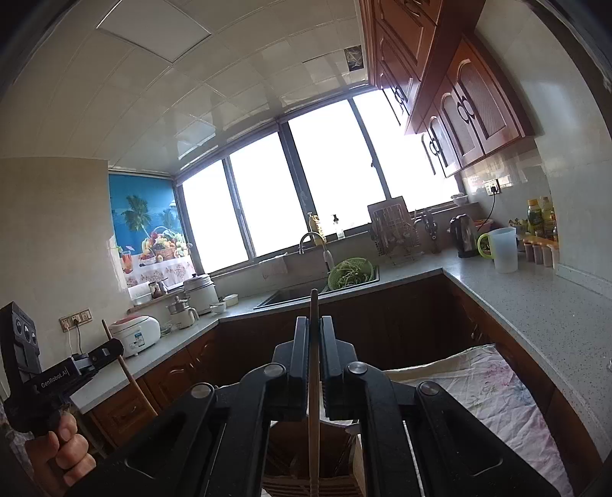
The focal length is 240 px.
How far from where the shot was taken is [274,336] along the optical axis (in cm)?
139.1

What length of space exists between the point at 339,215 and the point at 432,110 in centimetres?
111.2

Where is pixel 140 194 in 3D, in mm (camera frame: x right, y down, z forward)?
(-1619, -647, 1738)

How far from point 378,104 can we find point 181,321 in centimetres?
234.0

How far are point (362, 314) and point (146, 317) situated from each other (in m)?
1.282

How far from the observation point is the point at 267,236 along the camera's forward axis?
2.132 meters

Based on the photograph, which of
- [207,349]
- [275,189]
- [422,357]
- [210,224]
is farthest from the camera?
[210,224]

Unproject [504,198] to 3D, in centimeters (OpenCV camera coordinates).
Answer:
(114.3, -37.6, 100.7)

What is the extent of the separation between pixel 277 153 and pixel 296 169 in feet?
0.858

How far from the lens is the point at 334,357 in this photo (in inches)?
3.35

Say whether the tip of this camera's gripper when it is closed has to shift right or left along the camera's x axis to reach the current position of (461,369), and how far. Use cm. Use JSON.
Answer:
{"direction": "right", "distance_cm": 33.5}

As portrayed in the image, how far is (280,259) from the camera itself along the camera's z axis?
1.887 meters

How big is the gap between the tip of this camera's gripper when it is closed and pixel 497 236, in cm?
91.3

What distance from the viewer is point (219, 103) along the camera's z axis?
134.7 centimetres

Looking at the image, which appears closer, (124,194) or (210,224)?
(124,194)

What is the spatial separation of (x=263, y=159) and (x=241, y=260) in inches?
39.06

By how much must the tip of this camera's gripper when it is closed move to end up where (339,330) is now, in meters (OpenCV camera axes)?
(0.156, 0.342, 1.150)

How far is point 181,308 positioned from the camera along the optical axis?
1.447 meters

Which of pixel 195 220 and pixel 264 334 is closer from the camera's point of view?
pixel 264 334

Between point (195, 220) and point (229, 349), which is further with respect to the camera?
point (195, 220)

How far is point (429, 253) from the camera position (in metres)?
1.441

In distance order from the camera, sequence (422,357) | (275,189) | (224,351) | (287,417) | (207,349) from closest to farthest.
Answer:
(287,417) → (422,357) → (207,349) → (224,351) → (275,189)

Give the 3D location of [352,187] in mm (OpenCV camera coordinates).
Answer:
(336, -618, 1848)

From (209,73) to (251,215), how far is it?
136.1cm

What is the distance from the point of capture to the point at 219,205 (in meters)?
2.203

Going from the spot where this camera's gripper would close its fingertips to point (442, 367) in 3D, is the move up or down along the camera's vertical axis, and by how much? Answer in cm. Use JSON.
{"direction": "down", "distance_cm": 20.4}

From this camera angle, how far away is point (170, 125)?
1.340 metres
